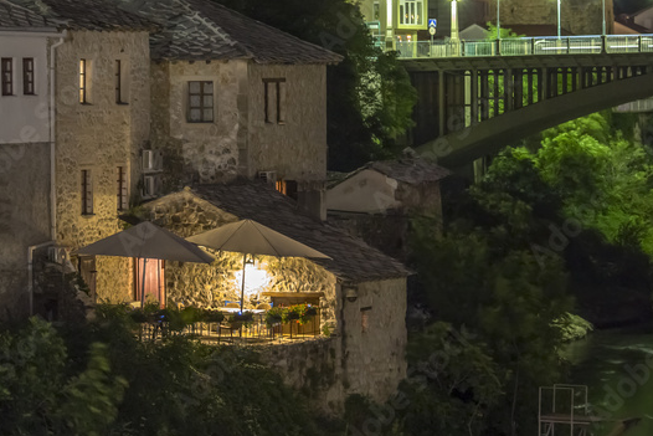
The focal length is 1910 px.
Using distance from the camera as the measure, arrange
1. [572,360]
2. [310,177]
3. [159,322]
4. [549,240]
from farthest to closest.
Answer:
[549,240] → [572,360] → [310,177] → [159,322]

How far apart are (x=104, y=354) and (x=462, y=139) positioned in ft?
132

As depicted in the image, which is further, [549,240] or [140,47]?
[549,240]

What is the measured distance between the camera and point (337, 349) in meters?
39.3

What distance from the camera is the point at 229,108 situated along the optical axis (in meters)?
46.6

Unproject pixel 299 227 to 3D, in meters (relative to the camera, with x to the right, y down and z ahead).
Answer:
(-0.59, 0.22, 42.38)

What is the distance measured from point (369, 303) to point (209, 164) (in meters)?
8.34

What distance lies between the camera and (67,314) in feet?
130

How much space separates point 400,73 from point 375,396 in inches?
1302

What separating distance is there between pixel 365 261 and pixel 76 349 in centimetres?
717

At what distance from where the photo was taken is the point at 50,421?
113 ft

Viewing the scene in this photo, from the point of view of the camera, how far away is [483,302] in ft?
155

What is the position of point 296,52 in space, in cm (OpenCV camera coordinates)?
(-78, -426, 4926)

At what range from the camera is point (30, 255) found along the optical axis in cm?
4005

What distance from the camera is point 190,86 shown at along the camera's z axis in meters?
46.5

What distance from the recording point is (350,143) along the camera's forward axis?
66351mm

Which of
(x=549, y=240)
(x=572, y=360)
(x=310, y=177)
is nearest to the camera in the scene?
(x=310, y=177)

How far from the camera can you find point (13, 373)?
1353 inches

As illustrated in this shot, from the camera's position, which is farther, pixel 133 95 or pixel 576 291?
pixel 576 291

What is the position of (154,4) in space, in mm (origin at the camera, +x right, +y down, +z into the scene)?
(-4299, -5339, 47736)

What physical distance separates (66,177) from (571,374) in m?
24.7

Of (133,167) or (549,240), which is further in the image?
(549,240)

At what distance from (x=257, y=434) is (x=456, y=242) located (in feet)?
46.9
